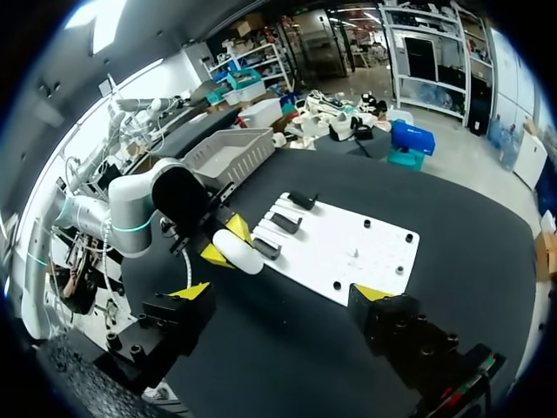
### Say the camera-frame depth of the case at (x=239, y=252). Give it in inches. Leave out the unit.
6.3

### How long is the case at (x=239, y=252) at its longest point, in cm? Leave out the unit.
5.8

